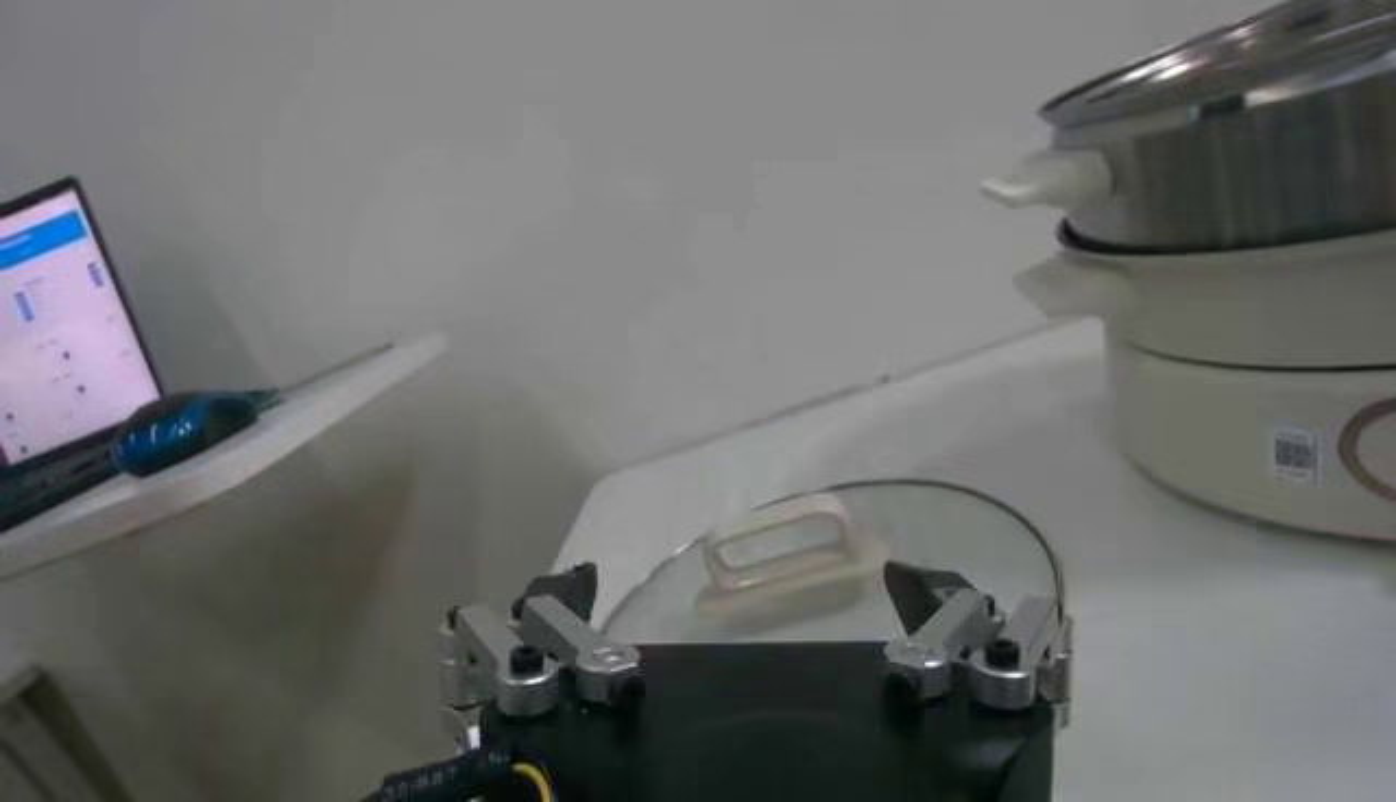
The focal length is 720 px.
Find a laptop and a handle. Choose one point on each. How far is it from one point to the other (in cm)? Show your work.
Laptop: pixel (79, 380), depth ≈ 70.1 cm
Handle: pixel (1063, 179), depth ≈ 34.7 cm
Gap in the image plane ≈ 79.8 cm
Depth gap = 70.1 − 34.7 = 35.4 cm
Distance = √(gap in the image plane² + depth gap²) = √(79.8² + 35.4²) = 87.3 cm
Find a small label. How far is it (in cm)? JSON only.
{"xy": [1292, 441], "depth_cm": 30.9}
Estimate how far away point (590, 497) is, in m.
0.728
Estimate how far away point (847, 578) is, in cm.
40.4
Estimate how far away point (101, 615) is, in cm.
92.7
